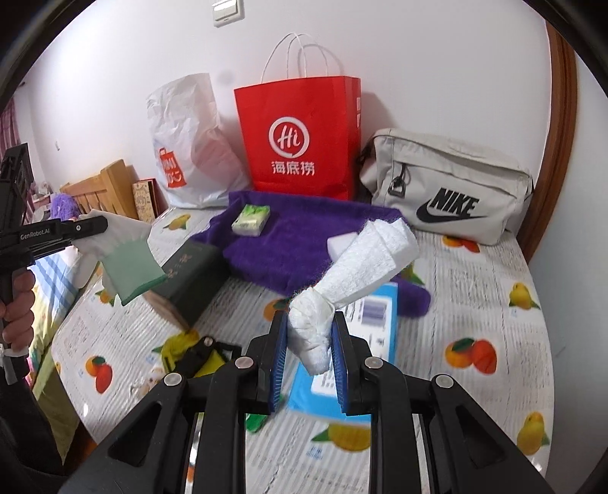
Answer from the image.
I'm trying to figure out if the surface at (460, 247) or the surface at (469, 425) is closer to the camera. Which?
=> In the comparison between the surface at (460, 247) and the surface at (469, 425), the closer to the camera is the surface at (469, 425).
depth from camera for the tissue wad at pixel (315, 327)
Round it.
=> The distance from the camera to the tissue wad at pixel (315, 327) is 11 centimeters.
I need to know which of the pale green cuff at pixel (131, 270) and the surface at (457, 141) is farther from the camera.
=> Of the pale green cuff at pixel (131, 270) and the surface at (457, 141), the camera is farther from the surface at (457, 141).
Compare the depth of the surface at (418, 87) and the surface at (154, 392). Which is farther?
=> Measured from the camera, the farther of the surface at (418, 87) and the surface at (154, 392) is the surface at (418, 87).
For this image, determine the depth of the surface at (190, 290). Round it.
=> The camera is separated from the surface at (190, 290) by 28 centimeters.
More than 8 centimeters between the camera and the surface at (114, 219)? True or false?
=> True.
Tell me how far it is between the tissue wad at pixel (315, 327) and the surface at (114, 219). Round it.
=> The vector from the tissue wad at pixel (315, 327) to the surface at (114, 219) has a length of 24 centimeters.
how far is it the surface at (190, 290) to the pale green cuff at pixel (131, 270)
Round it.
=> The 3D distance between the surface at (190, 290) and the pale green cuff at pixel (131, 270) comes to 9 centimeters.
